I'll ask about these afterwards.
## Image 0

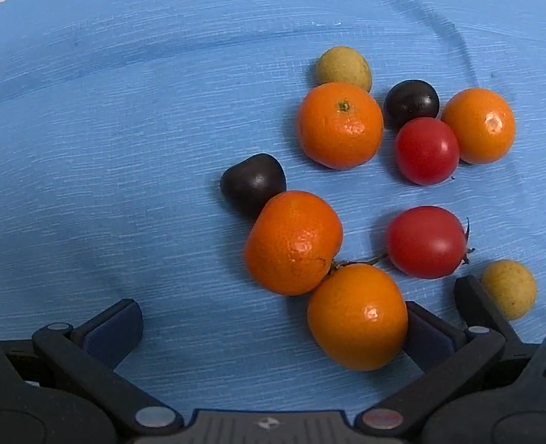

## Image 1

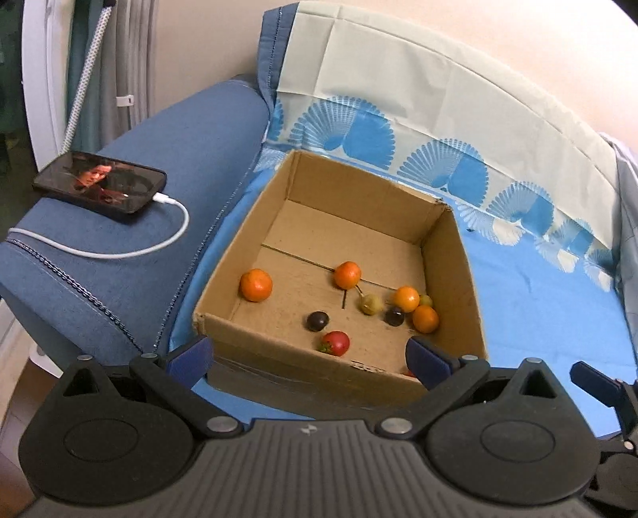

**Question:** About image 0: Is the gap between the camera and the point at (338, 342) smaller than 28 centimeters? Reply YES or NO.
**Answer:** YES

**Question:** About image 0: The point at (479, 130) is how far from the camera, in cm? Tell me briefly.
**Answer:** The depth is 15.6 centimeters.

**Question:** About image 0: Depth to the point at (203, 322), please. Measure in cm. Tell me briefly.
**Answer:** Approximately 14.9 centimeters.

